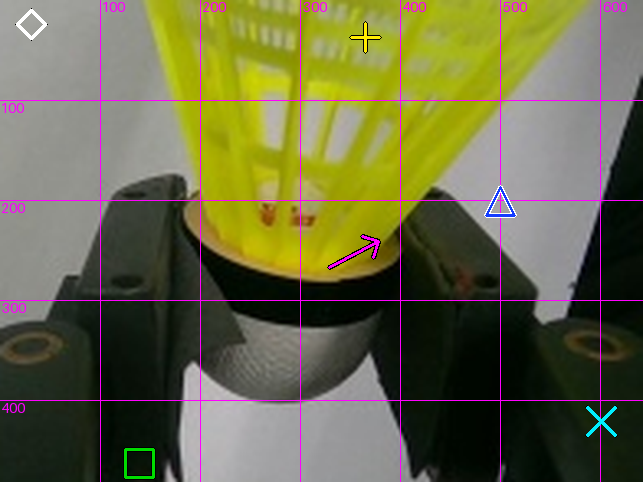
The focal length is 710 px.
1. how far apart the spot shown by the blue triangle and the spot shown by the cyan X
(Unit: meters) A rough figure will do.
0.15 metres
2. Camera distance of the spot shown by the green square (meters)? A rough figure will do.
0.08 metres
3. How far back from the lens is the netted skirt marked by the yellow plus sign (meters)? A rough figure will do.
0.07 metres
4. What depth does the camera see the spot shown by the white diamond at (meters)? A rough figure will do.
0.17 metres
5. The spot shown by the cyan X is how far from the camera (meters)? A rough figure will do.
0.07 metres
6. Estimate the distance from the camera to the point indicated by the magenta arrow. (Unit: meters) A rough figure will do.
0.10 metres
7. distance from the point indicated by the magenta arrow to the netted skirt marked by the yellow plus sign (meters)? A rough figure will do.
0.03 metres
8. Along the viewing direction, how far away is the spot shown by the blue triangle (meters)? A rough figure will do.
0.21 metres
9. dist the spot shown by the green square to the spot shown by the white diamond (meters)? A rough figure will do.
0.13 metres
